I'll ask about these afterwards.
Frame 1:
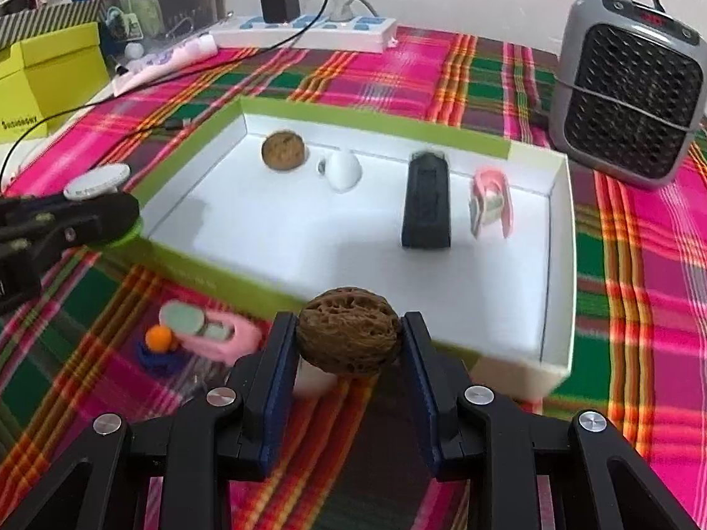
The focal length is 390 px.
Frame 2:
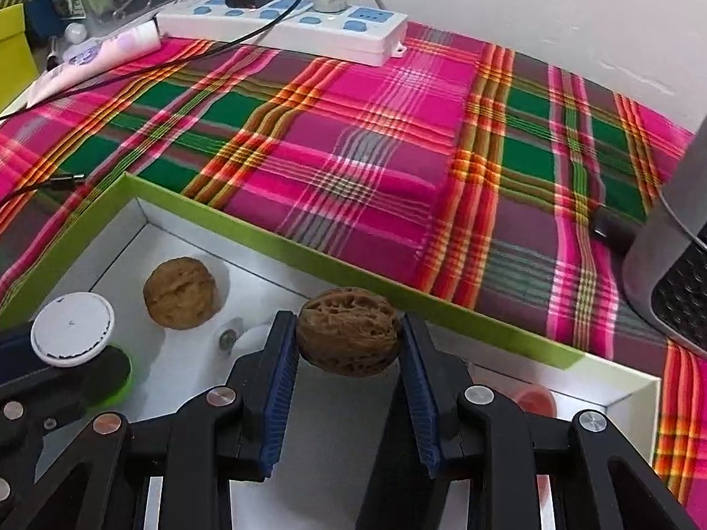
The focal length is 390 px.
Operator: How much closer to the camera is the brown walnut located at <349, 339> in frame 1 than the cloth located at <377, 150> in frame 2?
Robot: 0.116 m
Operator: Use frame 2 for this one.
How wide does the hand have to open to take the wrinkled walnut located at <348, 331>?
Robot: 0.029 m
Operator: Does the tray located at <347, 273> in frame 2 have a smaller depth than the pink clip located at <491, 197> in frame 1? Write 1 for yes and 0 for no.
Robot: 1
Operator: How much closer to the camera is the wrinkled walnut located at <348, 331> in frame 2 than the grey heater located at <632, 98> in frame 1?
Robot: 0.091 m
